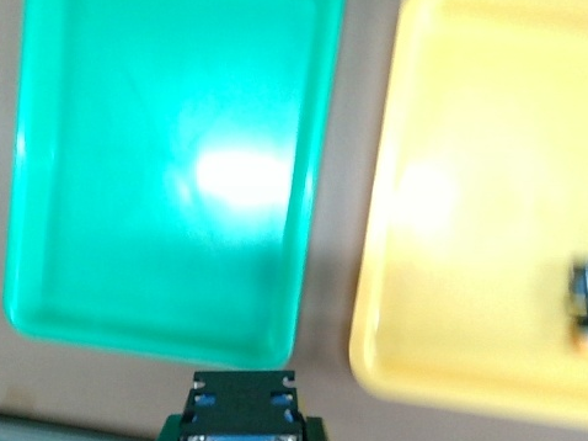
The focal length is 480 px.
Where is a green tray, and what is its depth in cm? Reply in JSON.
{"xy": [172, 102], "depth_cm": 40.4}
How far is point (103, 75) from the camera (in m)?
0.405
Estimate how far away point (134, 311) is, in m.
0.427
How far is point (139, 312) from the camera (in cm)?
42.7
